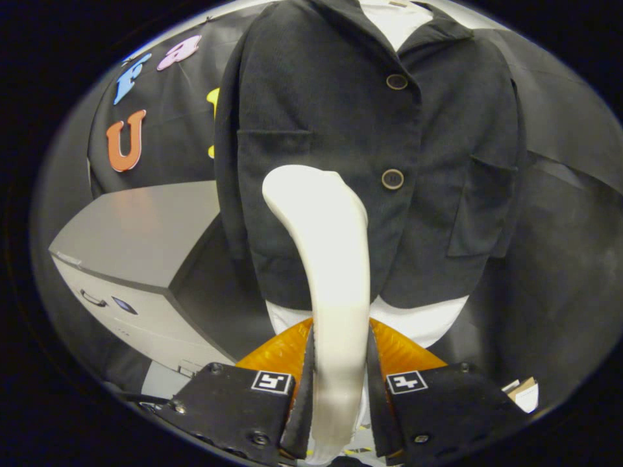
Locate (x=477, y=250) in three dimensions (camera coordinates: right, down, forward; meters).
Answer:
(0.213, 0.024, 0.208)

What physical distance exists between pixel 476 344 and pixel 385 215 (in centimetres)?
83.7

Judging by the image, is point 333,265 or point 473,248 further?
point 473,248

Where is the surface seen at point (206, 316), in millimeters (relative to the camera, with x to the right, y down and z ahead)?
(-136, 116, 216)

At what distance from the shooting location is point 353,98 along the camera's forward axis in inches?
6.44

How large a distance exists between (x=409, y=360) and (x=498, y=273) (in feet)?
2.18

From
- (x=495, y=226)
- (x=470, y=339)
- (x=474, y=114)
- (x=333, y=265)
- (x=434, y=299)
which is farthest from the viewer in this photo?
(x=470, y=339)

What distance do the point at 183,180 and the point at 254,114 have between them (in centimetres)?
69.8

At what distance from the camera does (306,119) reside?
0.18 meters

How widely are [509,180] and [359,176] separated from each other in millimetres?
192

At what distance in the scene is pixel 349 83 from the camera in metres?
0.15

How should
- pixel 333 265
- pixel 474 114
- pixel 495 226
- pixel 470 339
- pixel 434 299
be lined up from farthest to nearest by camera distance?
1. pixel 470 339
2. pixel 434 299
3. pixel 495 226
4. pixel 474 114
5. pixel 333 265

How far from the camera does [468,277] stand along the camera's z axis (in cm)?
22.6

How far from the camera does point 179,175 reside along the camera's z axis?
677mm

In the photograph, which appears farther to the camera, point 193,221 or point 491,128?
point 193,221

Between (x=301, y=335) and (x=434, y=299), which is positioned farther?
(x=434, y=299)

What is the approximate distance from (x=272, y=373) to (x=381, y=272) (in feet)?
0.66

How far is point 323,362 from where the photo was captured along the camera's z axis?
0.09 metres

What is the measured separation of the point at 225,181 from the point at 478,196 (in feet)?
0.99

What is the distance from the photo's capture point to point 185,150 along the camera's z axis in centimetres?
62.0

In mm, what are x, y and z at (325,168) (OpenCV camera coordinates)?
(12, -74, 199)

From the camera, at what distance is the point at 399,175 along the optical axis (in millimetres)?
191

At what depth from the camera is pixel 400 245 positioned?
0.765 ft
